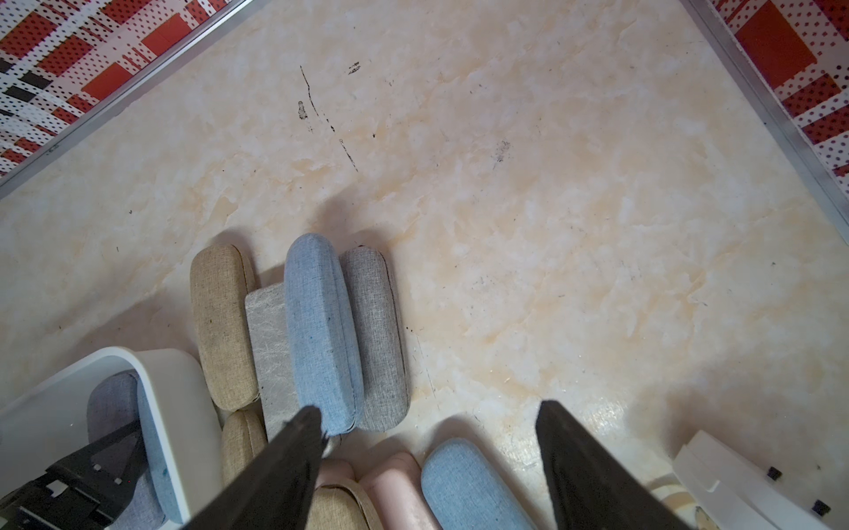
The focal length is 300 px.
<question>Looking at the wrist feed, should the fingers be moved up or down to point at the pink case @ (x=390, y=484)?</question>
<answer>down</answer>
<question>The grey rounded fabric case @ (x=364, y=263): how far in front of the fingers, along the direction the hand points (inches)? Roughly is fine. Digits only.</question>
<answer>8</answer>
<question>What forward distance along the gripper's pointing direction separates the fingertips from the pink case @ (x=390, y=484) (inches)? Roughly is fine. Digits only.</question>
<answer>4</answer>
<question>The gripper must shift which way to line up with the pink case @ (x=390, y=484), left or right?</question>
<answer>left</answer>
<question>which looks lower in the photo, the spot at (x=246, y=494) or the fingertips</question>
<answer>the spot at (x=246, y=494)</answer>
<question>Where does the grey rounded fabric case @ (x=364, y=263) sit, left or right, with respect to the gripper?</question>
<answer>left</answer>
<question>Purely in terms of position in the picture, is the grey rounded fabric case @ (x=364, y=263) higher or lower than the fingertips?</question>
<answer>higher</answer>
